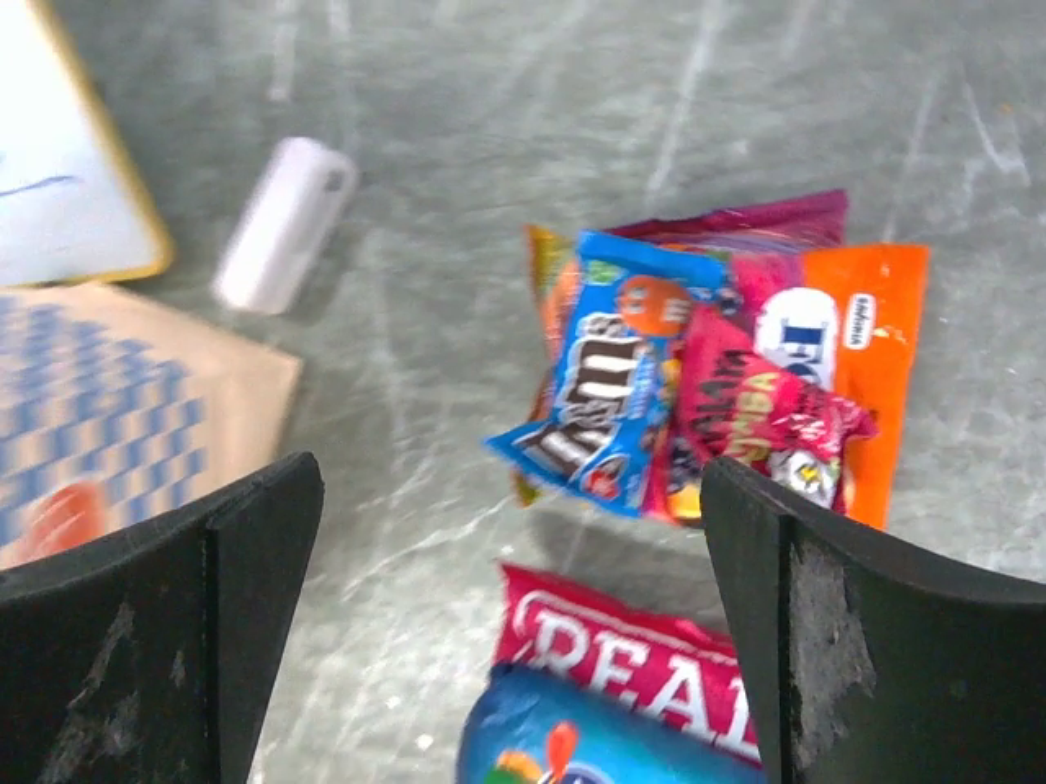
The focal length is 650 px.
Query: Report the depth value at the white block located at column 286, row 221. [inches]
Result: ~13.9 in
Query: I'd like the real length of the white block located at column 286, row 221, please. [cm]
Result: ~10.6 cm
